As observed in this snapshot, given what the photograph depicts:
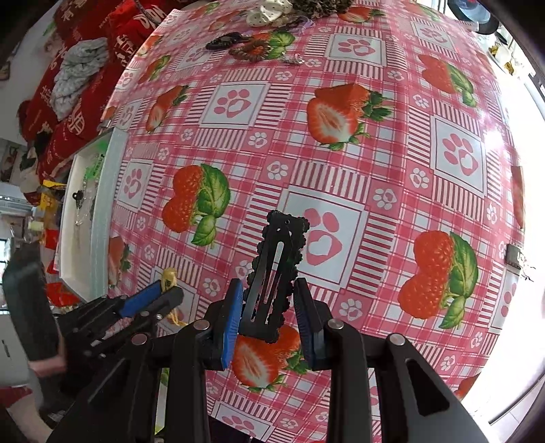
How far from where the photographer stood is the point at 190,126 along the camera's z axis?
22.4cm

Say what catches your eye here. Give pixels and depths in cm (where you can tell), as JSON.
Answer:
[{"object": "ornament", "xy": [170, 277], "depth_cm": 18.6}, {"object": "brown beaded bracelet", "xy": [250, 51]}, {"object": "tablecloth", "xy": [340, 170], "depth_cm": 16.5}, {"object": "black hair clip", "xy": [276, 266], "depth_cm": 12.8}]

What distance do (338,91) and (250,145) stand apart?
10.9cm

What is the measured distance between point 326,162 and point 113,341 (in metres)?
0.220

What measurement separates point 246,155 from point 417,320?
220mm

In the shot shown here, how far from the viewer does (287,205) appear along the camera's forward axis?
17.8cm

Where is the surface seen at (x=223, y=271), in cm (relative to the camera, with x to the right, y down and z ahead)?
(-4.1, 3.7, 19.2)

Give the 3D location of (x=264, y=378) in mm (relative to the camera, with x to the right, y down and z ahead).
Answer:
(-2, 142, 169)

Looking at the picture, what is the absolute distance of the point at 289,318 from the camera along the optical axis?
16.7 centimetres

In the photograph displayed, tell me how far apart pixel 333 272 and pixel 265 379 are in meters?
0.124

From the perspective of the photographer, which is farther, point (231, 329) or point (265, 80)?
point (265, 80)

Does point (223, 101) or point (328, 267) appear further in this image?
point (223, 101)

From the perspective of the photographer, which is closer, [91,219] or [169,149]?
[169,149]

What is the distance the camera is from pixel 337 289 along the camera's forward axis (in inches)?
6.24

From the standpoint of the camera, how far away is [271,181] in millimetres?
185

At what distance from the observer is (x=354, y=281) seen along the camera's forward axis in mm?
155

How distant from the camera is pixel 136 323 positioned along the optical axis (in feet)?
0.421

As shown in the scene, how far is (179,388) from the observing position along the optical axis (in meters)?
0.045
